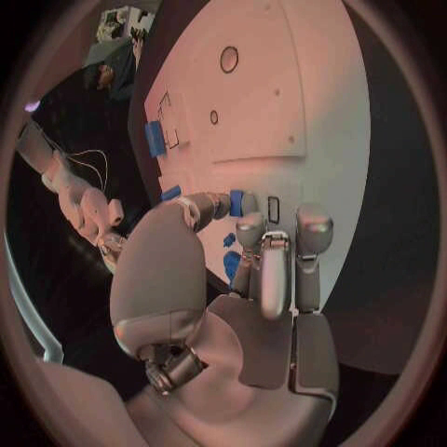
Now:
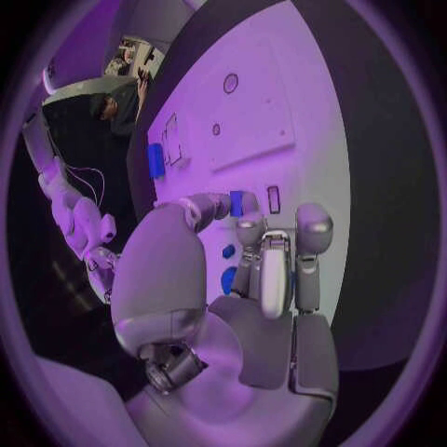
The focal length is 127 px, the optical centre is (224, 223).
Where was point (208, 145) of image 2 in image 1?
[206, 134]
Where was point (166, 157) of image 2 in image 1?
[165, 137]
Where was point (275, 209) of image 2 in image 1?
[274, 218]
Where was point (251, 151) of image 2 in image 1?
[254, 152]
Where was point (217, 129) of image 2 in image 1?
[215, 117]
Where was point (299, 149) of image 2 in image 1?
[310, 162]
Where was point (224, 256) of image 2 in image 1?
[226, 245]
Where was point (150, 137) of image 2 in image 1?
[148, 110]
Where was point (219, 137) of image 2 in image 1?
[217, 126]
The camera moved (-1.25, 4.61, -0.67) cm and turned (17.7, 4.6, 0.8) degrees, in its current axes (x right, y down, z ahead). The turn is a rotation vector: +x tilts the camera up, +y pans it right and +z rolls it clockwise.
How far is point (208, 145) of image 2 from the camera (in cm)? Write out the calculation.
In image 1: (206, 134)
Lens distortion: too large to triangulate
Depth by eye ≈ 16.3 cm
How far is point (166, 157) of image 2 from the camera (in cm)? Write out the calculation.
In image 1: (165, 137)
Lens distortion: too large to triangulate
Depth by eye ≈ 23.7 cm
